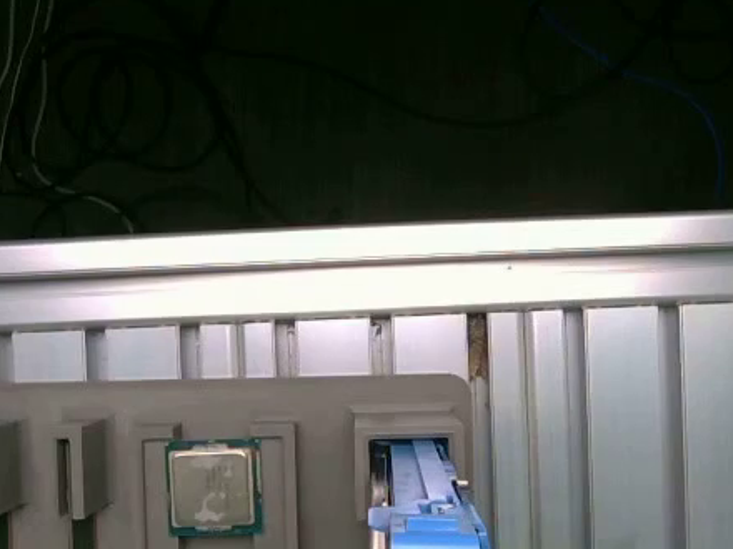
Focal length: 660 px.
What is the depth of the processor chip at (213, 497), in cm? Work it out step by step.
Actual size ≈ 3.6 cm
Edge pixels: (212, 442), (215, 533)
Apparent size = √((215 - 212)² + (533 - 442)²) = 91 px
Depth = focal length · actual size / apparent size = 660 · 3.6 / 91 = 26.1 cm
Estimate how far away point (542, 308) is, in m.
0.274
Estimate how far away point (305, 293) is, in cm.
27.4
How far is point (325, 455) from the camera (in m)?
0.265
